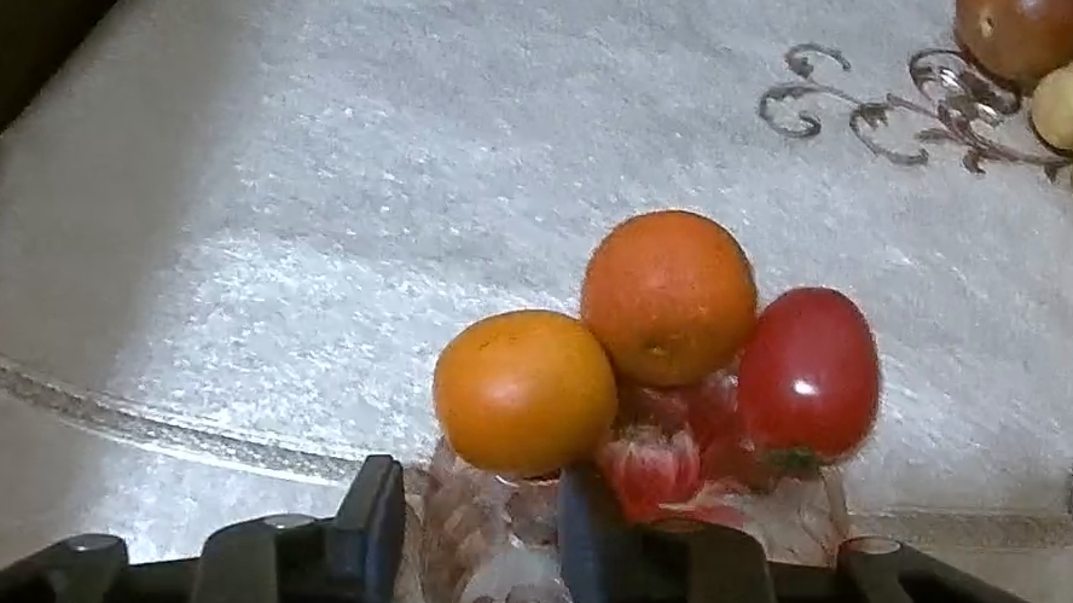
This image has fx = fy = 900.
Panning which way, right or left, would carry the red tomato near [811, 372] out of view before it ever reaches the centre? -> left
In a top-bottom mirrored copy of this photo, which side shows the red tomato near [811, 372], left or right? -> right
